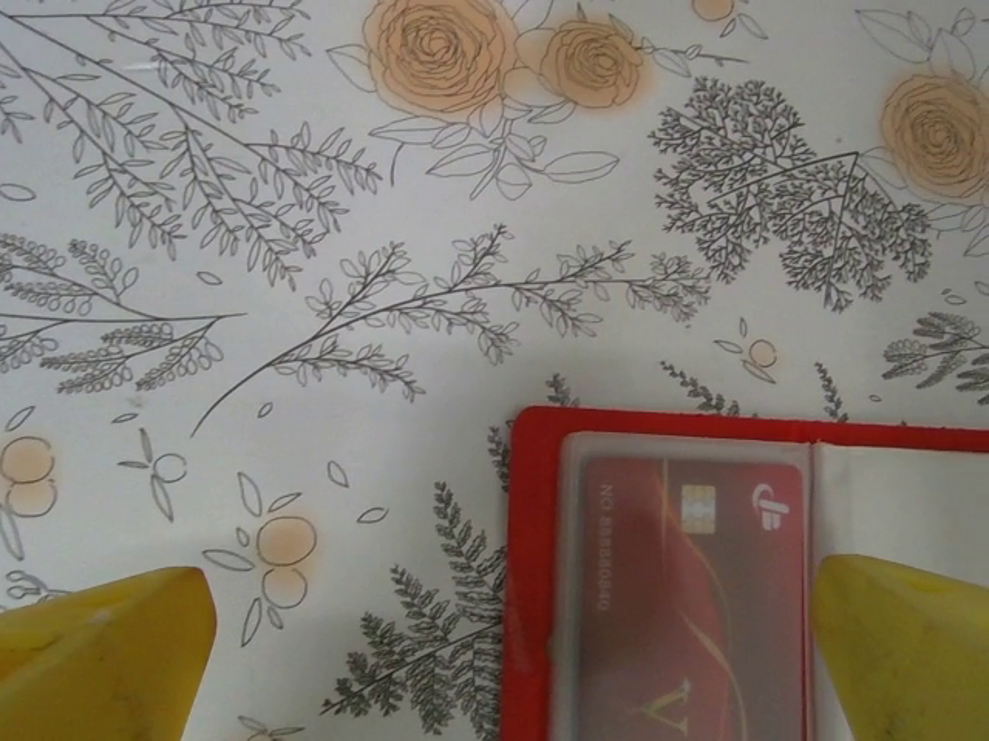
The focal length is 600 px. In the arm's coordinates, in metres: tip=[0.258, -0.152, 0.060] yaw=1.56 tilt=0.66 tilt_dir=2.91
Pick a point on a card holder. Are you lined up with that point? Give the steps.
Card holder: pixel (533, 587)
Spot straight below the gripper: (476, 557)
Error right in the picture ~ 0.013 m
Error up in the picture ~ -0.006 m
Picture right, in the arm's axes = (cos(yaw), sin(yaw)) = (cos(1.56), sin(1.56)) = (0.011, 1.000)
Picture up, in the arm's axes = (-sin(yaw), cos(yaw)) = (-1.000, 0.011)
Move = error right * picture right + error up * picture up = 0.013 * (0.011, 1.000) + (-0.006) * (-1.000, 0.011) = (0.006, 0.013) m
New position = tip + move = (0.258, -0.152) + (0.006, 0.013) = (0.264, -0.139) m
Distance to move = sqrt(0.006**2 + 0.013**2) = 0.014 m
Lined up (within 0.02 m)? 0.014 < 0.02, so yes
